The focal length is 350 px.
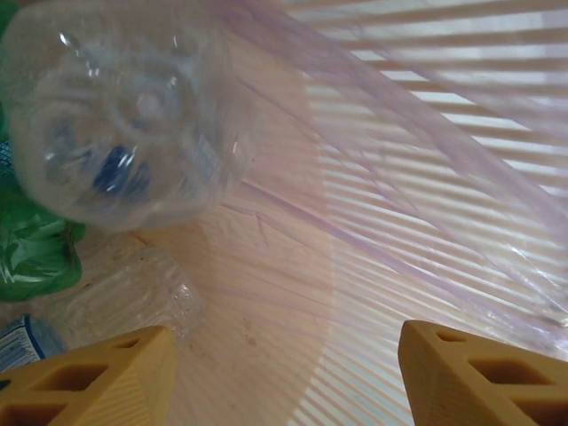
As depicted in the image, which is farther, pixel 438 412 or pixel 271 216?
pixel 271 216

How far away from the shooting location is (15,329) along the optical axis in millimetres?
166

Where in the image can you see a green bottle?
(31, 257)

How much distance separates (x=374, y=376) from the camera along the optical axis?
15.5 cm

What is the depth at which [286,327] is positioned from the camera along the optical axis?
187mm

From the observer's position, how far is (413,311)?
0.460 feet

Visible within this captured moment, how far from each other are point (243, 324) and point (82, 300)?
0.290 feet

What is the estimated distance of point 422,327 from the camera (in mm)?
84

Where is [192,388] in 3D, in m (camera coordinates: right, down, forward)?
(-0.048, 0.097, 0.188)

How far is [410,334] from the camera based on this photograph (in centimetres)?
8.5

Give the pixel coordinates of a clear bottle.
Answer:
(124, 115)

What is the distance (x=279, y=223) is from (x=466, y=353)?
0.365 ft

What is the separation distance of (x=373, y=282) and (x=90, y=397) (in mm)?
116

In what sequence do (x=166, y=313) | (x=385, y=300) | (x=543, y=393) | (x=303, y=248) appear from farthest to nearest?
(x=166, y=313) > (x=303, y=248) > (x=385, y=300) > (x=543, y=393)

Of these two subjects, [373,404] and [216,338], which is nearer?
[373,404]

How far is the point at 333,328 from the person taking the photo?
16.8 cm

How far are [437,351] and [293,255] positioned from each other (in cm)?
10.6

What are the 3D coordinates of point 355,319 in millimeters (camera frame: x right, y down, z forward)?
(35, 50, 159)

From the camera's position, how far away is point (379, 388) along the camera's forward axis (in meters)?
0.15
